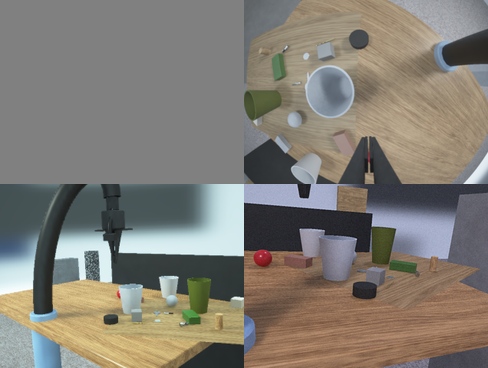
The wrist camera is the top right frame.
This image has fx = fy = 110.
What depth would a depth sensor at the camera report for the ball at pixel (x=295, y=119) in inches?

8.9 in.

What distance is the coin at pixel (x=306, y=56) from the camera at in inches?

9.6 in.

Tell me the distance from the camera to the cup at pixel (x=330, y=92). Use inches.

9.6 in.

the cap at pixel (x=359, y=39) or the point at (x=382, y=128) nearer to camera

The cap at pixel (x=359, y=39).

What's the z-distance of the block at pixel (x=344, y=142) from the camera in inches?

9.5 in.

